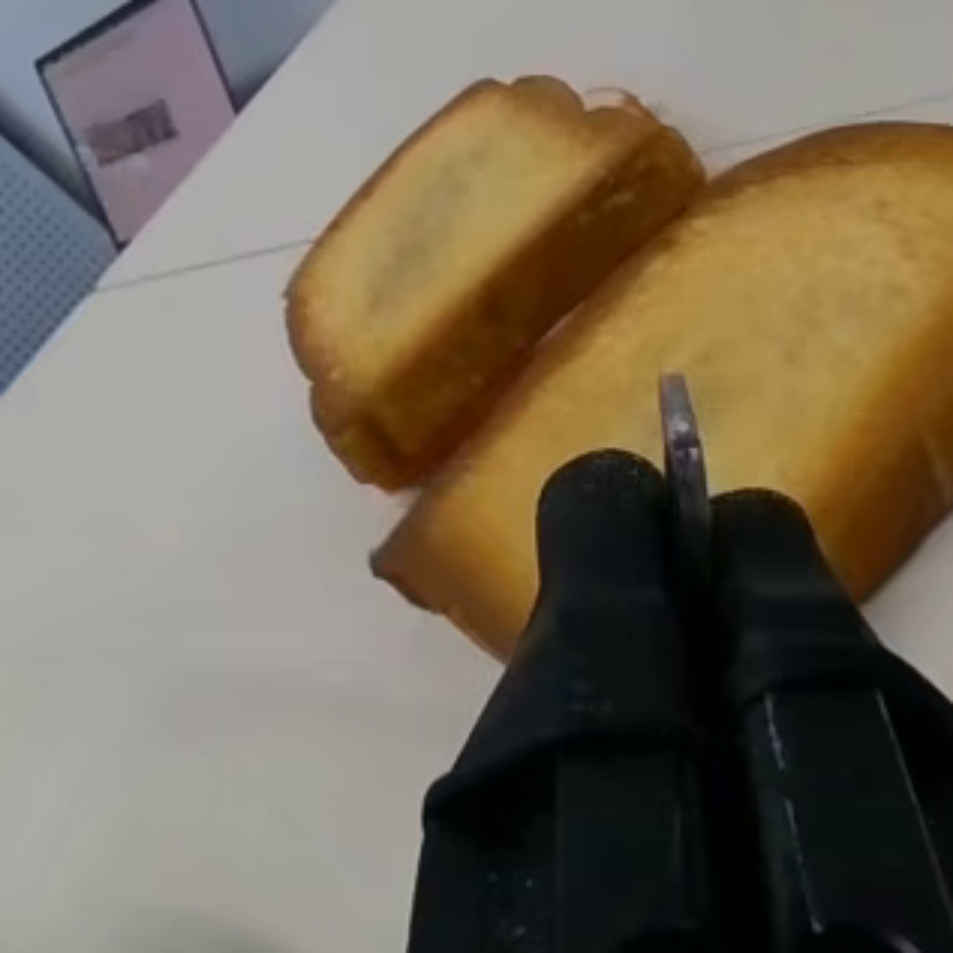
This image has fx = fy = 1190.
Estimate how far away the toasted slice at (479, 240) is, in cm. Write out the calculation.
Actual size ≈ 10.8 cm
Opposite edges: (313, 414), (609, 106)
Size in pixels = √((609 - 313)² + (414 - 106)²) = 427 px
Depth = focal length · actual size / size in pixels = 1190 · 10.8 / 427 = 30.1 cm
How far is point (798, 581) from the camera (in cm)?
8.0
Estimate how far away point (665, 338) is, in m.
0.24
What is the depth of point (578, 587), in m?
0.08
